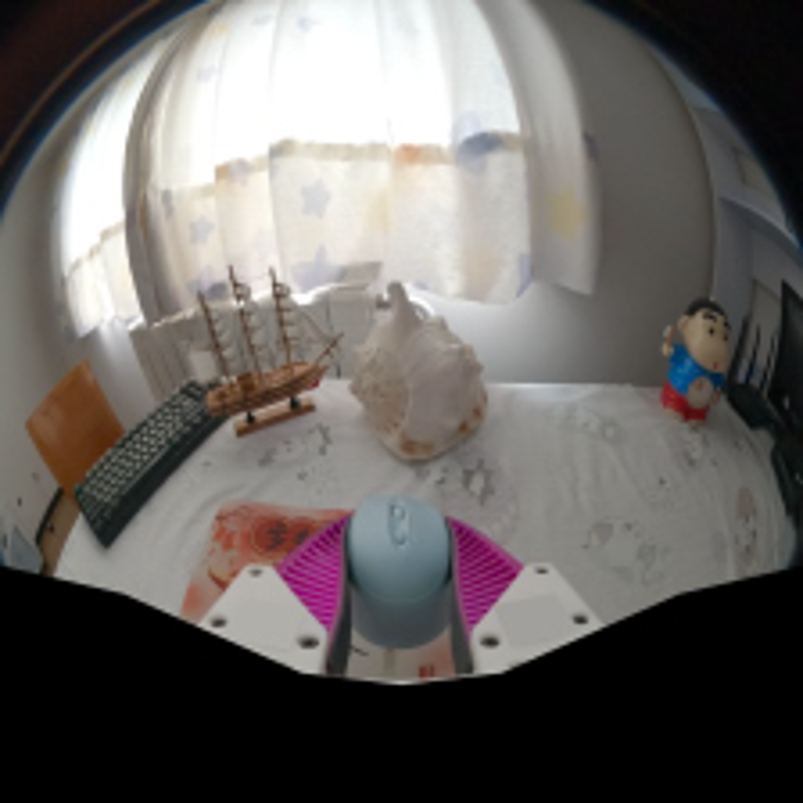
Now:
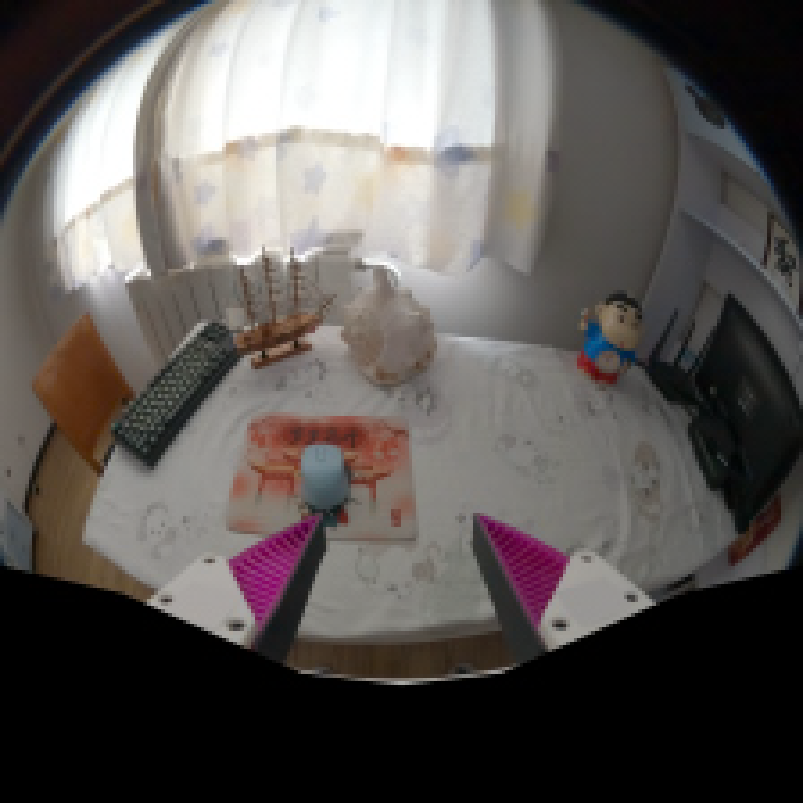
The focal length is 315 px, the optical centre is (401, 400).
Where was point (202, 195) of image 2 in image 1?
[199, 232]
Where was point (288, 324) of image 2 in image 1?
[277, 376]
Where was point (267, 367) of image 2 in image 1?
[253, 434]
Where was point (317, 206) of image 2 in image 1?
[322, 232]
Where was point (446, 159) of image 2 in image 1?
[468, 151]
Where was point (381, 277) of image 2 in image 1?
[400, 301]
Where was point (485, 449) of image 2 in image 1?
[571, 551]
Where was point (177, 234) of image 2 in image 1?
[169, 276]
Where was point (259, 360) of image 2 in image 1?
[245, 424]
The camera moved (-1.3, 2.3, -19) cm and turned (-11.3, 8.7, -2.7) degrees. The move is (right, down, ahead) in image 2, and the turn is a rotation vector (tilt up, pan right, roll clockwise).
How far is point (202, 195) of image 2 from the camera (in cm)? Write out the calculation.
In image 1: (199, 232)
Lens distortion: too large to triangulate
Estimated depth ≈ 59.2 cm
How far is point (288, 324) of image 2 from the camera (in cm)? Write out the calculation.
In image 1: (277, 376)
Lens distortion: too large to triangulate
Estimated depth ≈ 56.0 cm
